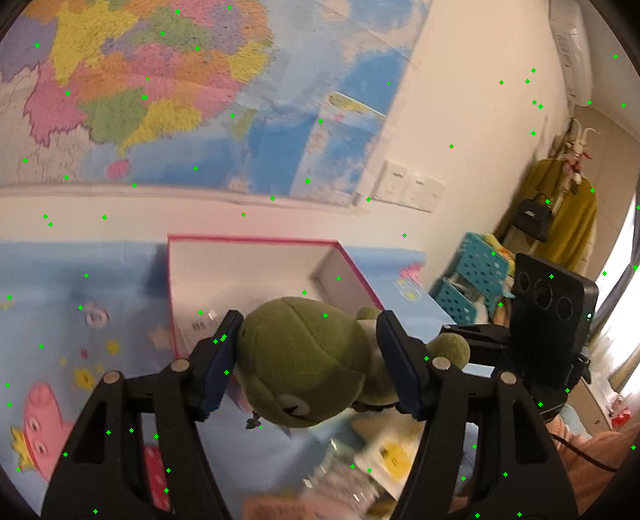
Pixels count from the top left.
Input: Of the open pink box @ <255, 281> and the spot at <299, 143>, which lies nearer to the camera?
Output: the spot at <299, 143>
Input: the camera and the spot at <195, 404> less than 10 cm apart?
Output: yes
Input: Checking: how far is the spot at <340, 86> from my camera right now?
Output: approx. 31.7 cm
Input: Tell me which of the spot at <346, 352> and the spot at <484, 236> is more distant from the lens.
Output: the spot at <484, 236>
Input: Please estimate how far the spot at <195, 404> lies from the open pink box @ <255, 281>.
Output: approx. 36.1 cm
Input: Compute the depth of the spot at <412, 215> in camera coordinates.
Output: approx. 60.1 cm
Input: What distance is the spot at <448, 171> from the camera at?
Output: approx. 56.7 cm
